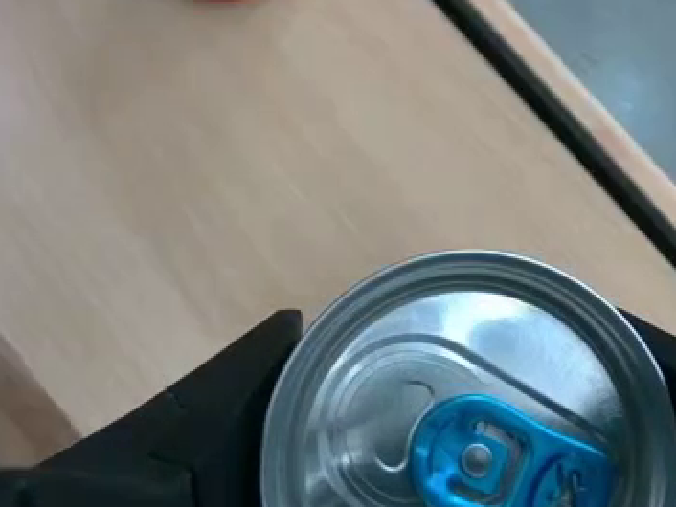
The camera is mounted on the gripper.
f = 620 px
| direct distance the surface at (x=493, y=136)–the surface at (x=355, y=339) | 170 mm |
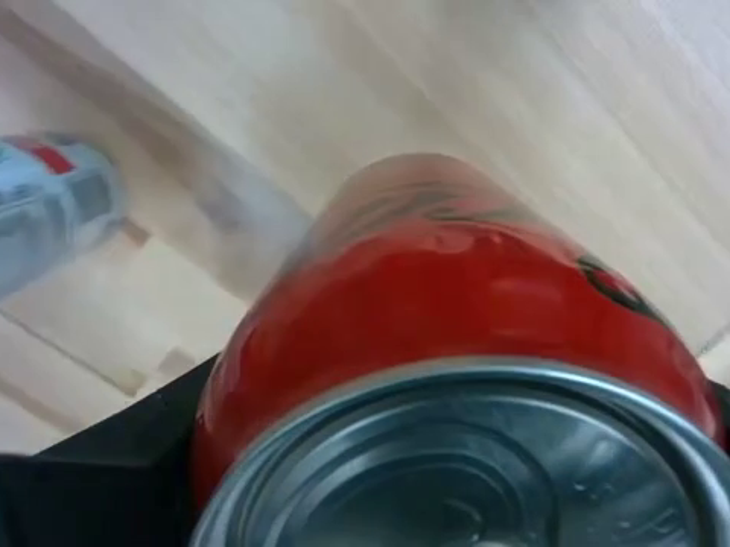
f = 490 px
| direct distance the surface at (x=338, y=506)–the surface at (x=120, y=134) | 228 mm |
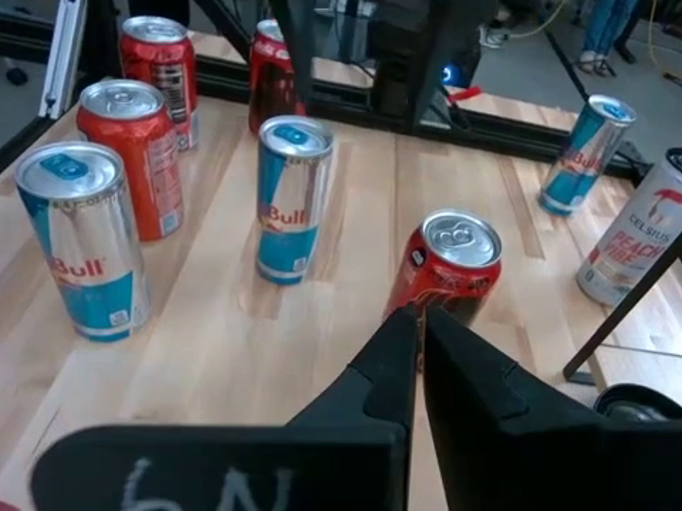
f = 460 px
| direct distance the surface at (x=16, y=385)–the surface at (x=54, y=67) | 369 mm |
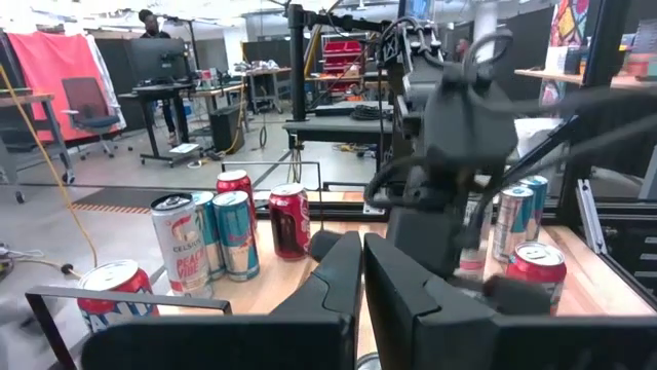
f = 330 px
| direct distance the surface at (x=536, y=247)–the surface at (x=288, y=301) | 474 mm |
